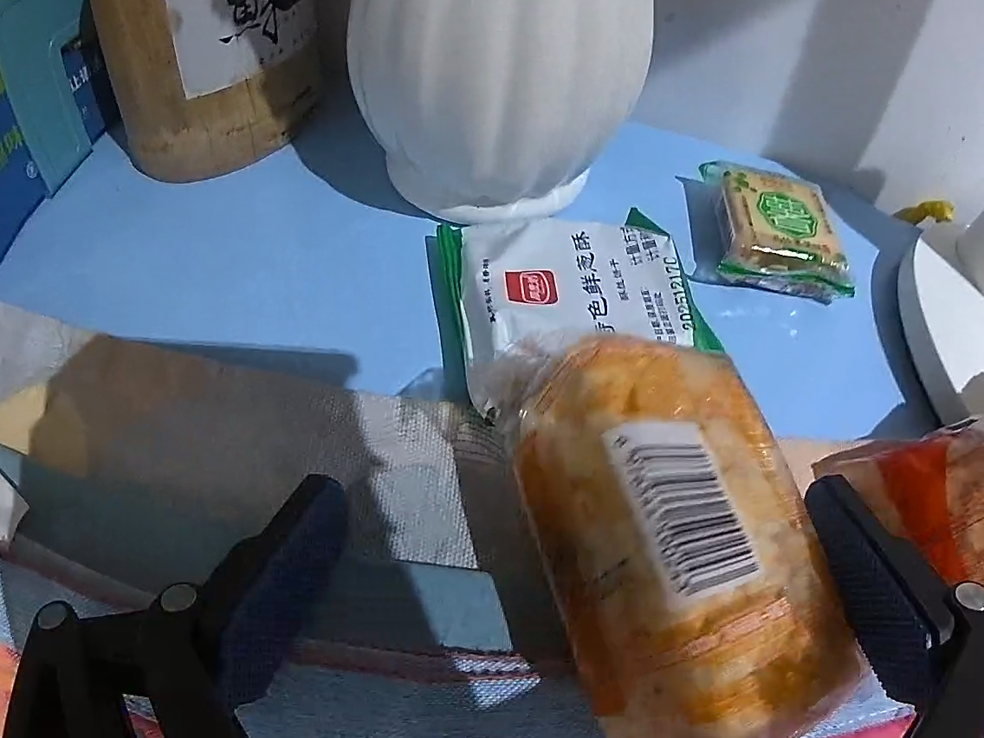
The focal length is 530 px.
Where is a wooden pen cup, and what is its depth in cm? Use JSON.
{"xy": [206, 10], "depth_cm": 12.1}
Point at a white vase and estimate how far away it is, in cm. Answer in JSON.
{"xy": [501, 19], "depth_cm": 10.7}
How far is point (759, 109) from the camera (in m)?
0.214
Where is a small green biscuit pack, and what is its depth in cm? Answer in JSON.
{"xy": [778, 223], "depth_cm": 17.3}
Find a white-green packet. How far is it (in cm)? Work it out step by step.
Position in the image: (574, 292)
Edge pixels: (455, 322), (679, 262)
Span in the image = √((679 − 455)² + (322 − 262)²) = 232 px
True span ≈ 6.2 cm
Depth = focal length × true span ÷ span in the image = 530 × 6.2 ÷ 232 = 14.2 cm
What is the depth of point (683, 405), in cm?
9.2
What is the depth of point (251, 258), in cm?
14.9
